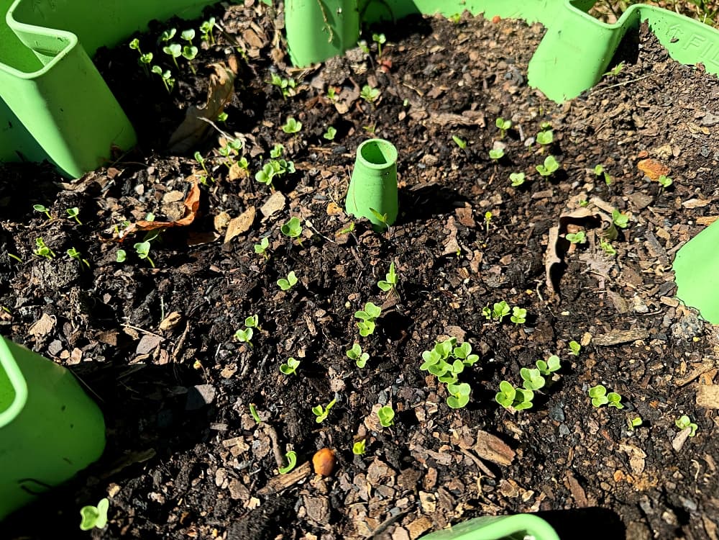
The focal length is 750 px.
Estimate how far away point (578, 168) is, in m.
0.510
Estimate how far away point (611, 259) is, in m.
0.472
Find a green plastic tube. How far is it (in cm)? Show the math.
Pixel: (374, 183)
Edge pixels: (374, 229), (376, 139)
Span in pixels = √((376 − 374)² + (229 − 139)²) = 90 px
Physical span ≈ 5.5 cm
Distance from the camera = focal length × physical span ÷ span in pixels = 750 × 5.5 ÷ 90 = 45.8 cm
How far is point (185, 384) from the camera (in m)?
0.429
